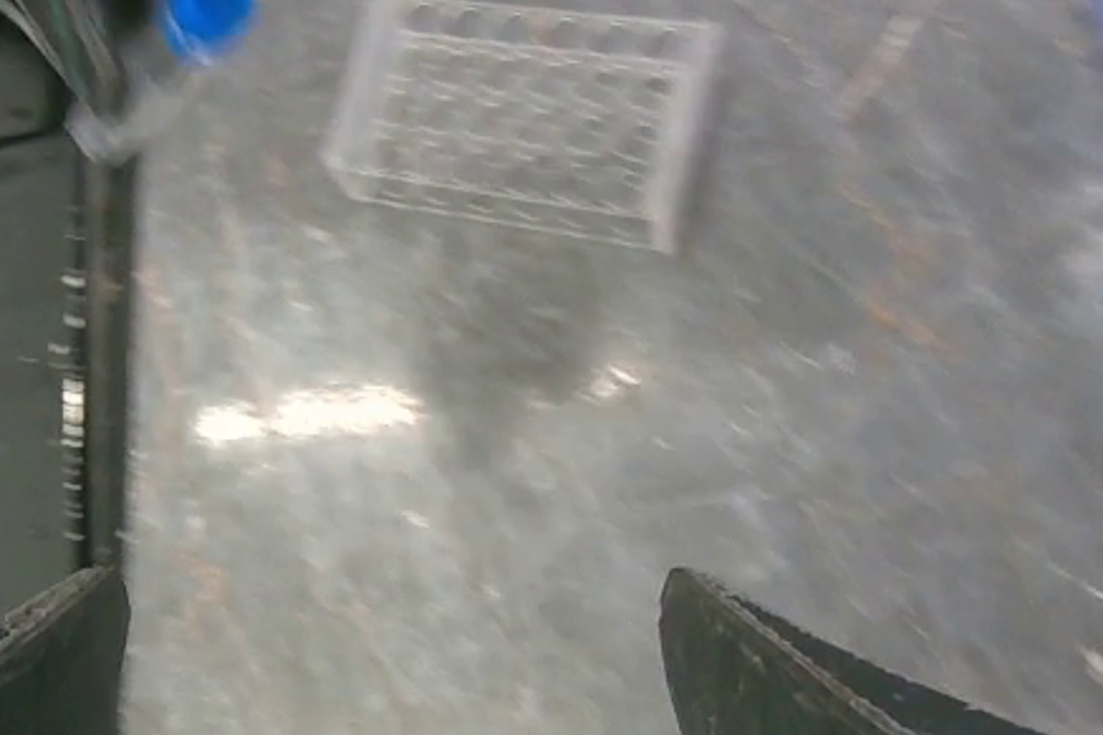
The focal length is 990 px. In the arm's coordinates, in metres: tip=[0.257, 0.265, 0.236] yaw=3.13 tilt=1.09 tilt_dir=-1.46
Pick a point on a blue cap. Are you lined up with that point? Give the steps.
Blue cap: at (210, 3)
Going straight down, the gripper lands at: (542, 641)
Offset right in the image ≈ -0.029 m
Offset up in the image ≈ 0.100 m
Image right, in the arm's axes = (cos(yaw), sin(yaw)) = (cos(3.13), sin(3.13)) = (-1.000, 0.012)
Image up, in the arm's axes = (-sin(yaw), cos(yaw)) = (-0.012, -1.000)
Move = offset right * image right + offset up * image up = -0.029 * (-1.000, 0.012) + 0.100 * (-0.012, -1.000) = (0.028, -0.100) m
Goal = tip + move = (0.257, 0.265) + (0.028, -0.100) = (0.285, 0.165) m
Length of the move = sqrt(0.028^2 + (-0.100)^2) = 0.104 m
Lined up (within 0.02 m)? 0.104 >= 0.02, so no
